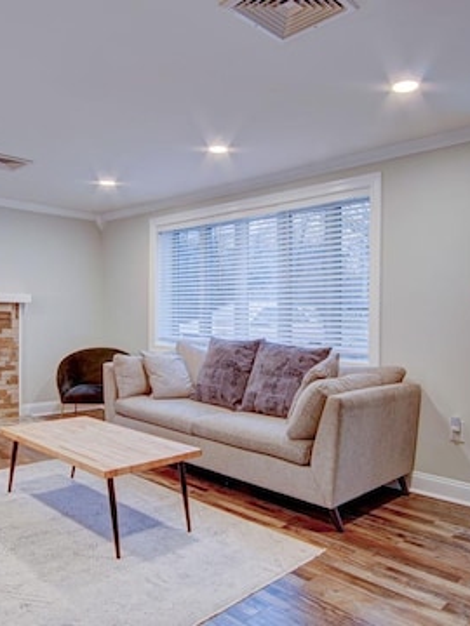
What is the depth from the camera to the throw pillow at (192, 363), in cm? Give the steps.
Opposite edges: (194, 340), (194, 383)
Actual size parallel to the image plane ~ 37.5 cm
Size in the image = 383 - 340 = 43 px
Focal length ~ 570 px
Depth = focal length * actual size / size in the image = 570 * 37.5 / 43 = 497.1 cm
